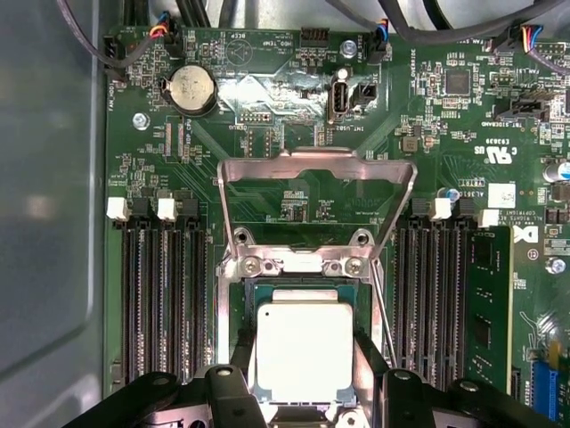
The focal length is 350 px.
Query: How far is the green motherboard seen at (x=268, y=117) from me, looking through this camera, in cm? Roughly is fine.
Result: About 16 centimetres
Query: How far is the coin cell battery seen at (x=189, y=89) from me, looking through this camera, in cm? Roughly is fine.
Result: About 16 centimetres
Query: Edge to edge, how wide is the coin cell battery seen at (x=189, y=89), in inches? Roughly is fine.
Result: About 1 inch
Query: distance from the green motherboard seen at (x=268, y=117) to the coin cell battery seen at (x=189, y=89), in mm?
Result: About 37 millimetres
